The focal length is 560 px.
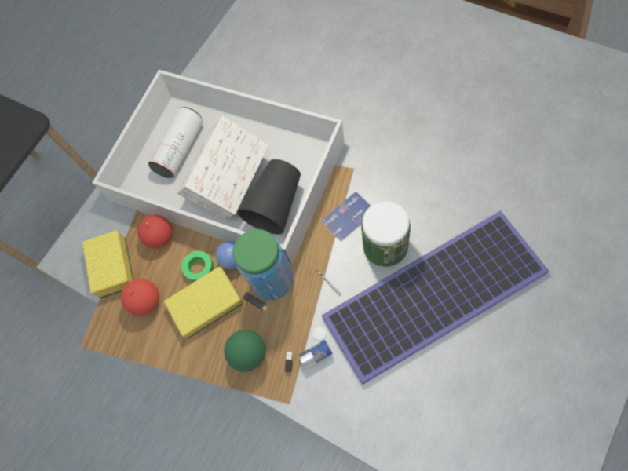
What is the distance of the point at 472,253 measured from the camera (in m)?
0.942

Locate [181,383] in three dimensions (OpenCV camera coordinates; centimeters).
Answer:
(-43.6, 48.8, 185.7)

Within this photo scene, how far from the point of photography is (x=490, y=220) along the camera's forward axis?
96.3cm

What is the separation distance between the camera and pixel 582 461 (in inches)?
32.34

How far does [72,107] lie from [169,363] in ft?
5.789

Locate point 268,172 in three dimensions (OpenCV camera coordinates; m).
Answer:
(-0.079, -0.109, 0.972)

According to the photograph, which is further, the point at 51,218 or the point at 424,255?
the point at 51,218

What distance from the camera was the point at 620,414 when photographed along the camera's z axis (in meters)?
0.839

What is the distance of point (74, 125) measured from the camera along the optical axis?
231.2cm

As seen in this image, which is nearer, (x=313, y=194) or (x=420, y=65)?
(x=313, y=194)

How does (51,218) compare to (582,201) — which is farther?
(51,218)

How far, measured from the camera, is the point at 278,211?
3.103 feet

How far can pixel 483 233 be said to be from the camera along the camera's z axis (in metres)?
0.953

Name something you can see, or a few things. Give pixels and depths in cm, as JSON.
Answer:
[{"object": "cup", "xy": [271, 197], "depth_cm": 94.6}, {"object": "box", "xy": [223, 169], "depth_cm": 97.8}, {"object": "keyboard", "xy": [432, 296], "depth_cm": 92.2}, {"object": "plug", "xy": [255, 301], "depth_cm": 96.2}]

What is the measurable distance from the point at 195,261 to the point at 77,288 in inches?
8.68

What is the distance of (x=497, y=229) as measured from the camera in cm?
95.6

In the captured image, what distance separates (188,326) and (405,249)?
382 mm

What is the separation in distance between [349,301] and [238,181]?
0.285 m
